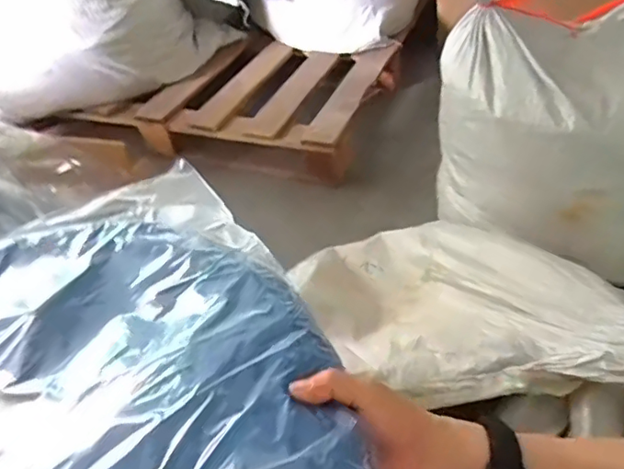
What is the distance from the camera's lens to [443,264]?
3.373ft

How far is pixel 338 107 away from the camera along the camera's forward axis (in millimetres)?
1734

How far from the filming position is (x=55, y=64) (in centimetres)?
155.6

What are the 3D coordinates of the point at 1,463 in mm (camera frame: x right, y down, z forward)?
(-212, 157, 418)

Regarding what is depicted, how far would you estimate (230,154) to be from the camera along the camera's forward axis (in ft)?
4.987

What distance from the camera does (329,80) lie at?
5.648 feet

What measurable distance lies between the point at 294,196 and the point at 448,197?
1.575ft

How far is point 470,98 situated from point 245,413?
0.831 metres

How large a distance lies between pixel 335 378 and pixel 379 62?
138.9 cm

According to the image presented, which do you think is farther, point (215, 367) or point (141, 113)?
point (141, 113)

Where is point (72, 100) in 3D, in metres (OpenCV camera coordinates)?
(-0.662, -0.375, 1.628)

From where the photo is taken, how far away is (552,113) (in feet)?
3.004

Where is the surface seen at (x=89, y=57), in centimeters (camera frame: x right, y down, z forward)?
(-59.5, -48.1, 157.0)

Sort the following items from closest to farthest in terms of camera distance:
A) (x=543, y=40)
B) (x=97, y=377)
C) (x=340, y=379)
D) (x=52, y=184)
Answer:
1. (x=340, y=379)
2. (x=97, y=377)
3. (x=52, y=184)
4. (x=543, y=40)

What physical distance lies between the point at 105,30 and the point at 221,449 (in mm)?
1450

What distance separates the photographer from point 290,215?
1.623 m

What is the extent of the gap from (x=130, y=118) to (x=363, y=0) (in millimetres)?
741

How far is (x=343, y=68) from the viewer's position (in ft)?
5.553

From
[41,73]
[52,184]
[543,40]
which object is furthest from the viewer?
[41,73]

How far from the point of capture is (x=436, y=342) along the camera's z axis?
2.675 ft

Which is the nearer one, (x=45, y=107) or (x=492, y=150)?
(x=492, y=150)

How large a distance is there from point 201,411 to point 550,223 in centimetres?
91.9

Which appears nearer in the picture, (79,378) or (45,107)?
(79,378)
